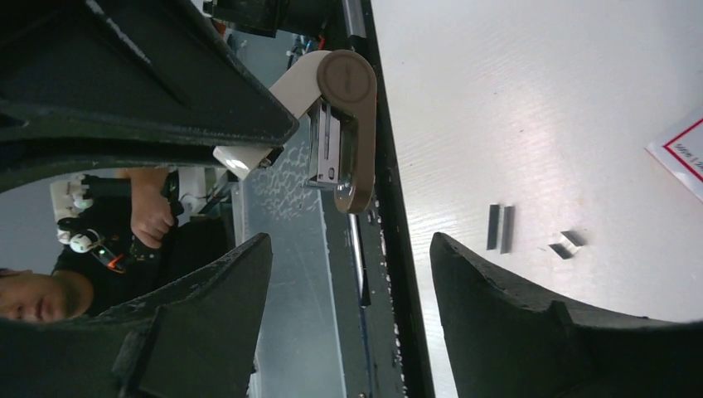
### How far apart are the surface at (341, 33) and the surface at (213, 363) in real space, point to point?
1: 0.418 meters
2: 0.882 meters
3: 0.198 meters
4: 1.860 meters
1: 0.418 meters

### So is the surface at (284, 100) further from the camera than 0.092 meters, would you say?
1: Yes
2: No
1: Yes

### how far the surface at (272, 215) from the surface at (206, 162)
1: 0.931 meters
2: 0.288 meters
3: 0.160 meters
4: 0.517 meters
4: 0.517 meters

### What's the spatial distance between the surface at (602, 55) and the surface at (284, 100)?
1: 0.138 meters
2: 0.098 meters
3: 0.273 meters
4: 0.194 meters
4: 0.194 meters

### How far is the surface at (618, 310) from where the picture was taken?
1: 0.786 meters
2: 0.205 meters
3: 0.401 meters
2: 0.205 meters

